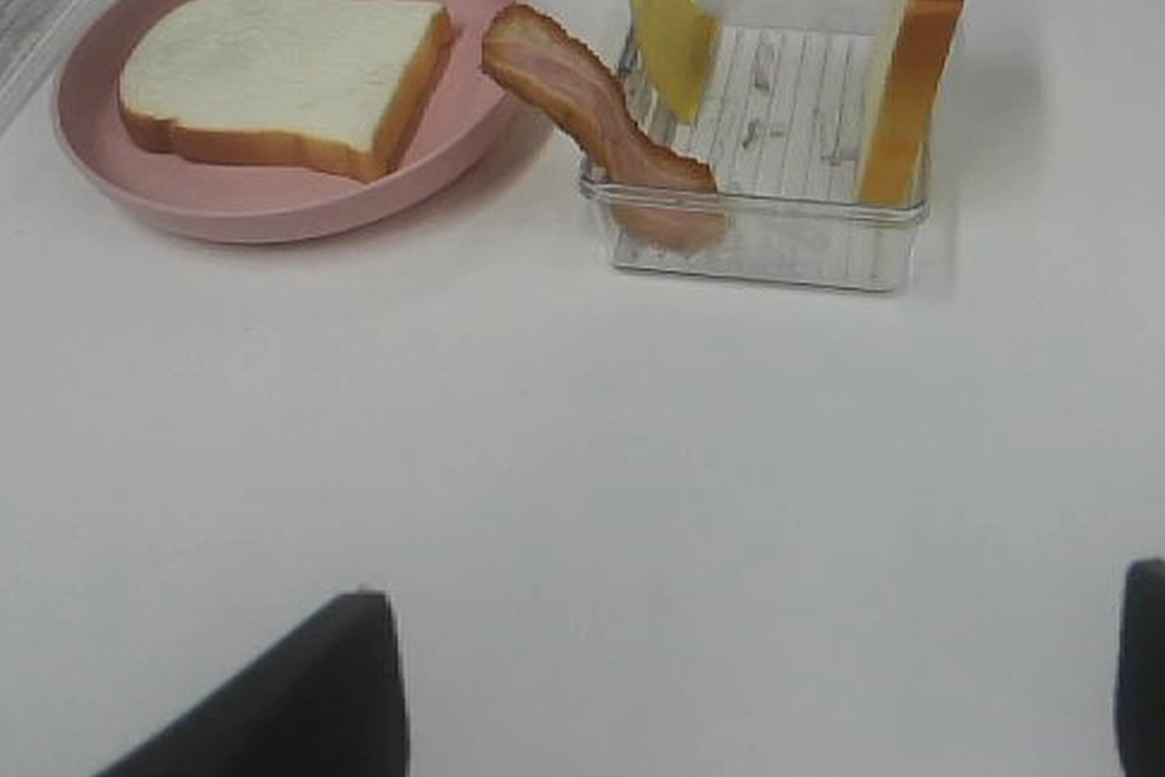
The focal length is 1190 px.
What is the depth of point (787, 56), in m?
0.577
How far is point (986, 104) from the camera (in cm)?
55.2
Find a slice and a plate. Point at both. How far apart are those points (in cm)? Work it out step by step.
Slice: pixel (272, 77), depth ~ 52.5 cm
Plate: pixel (228, 205), depth ~ 50.8 cm
Difference in the image plane ~ 5.8 cm
Depth difference = 52.5 - 50.8 = 1.7 cm
Total distance = sqrt(difference in the image plane**2 + depth difference**2) = sqrt(5.8**2 + 1.7**2) = 6.0 cm
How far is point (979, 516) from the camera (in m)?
0.410
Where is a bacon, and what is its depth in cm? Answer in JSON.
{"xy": [533, 56], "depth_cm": 44.7}
